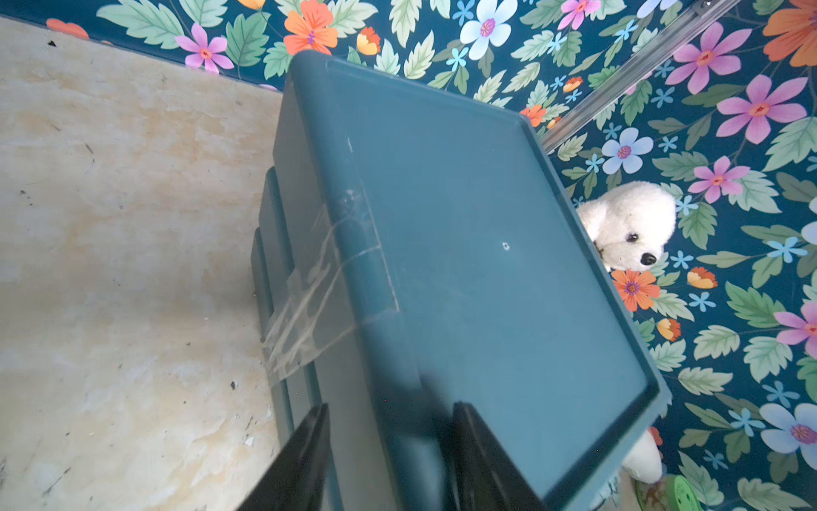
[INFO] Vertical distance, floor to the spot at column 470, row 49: 14.7 cm
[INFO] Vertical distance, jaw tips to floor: 21.5 cm
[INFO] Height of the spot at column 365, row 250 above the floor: 22.6 cm
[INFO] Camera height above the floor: 31.0 cm
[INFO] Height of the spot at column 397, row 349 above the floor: 22.8 cm
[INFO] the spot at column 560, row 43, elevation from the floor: 21.6 cm
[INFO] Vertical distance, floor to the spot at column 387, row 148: 22.3 cm
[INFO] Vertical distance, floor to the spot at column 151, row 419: 0.0 cm
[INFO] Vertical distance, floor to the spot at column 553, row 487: 22.1 cm
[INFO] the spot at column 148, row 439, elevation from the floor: 0.0 cm
